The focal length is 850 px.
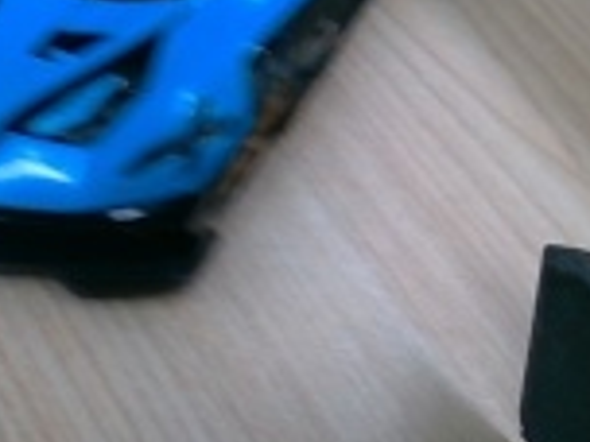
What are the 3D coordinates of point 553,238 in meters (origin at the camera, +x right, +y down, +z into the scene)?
(0.036, 0.003, 0.129)

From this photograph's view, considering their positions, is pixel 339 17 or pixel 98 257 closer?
pixel 98 257

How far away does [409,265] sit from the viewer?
0.122m

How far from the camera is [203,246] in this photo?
115 millimetres

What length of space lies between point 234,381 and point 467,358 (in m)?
0.031

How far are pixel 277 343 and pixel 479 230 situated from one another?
0.116 feet

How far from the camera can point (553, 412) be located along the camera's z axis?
0.315 feet

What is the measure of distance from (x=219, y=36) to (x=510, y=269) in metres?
0.052

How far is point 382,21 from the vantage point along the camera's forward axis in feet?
0.476

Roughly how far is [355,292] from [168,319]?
1.02 inches

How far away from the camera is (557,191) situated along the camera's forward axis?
0.134 meters

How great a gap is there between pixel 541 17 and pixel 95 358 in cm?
9.6

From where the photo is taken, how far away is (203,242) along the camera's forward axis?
115 mm

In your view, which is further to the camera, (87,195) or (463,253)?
(463,253)

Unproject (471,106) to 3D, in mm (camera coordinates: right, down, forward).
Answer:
(27, -18, 139)

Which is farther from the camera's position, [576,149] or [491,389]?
[576,149]

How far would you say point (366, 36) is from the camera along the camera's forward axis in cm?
14.3

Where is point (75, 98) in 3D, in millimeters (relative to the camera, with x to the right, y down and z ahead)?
(-28, -16, 107)

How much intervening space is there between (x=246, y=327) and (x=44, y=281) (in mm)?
28

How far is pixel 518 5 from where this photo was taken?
15.3 cm

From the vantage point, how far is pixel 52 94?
4.18 inches
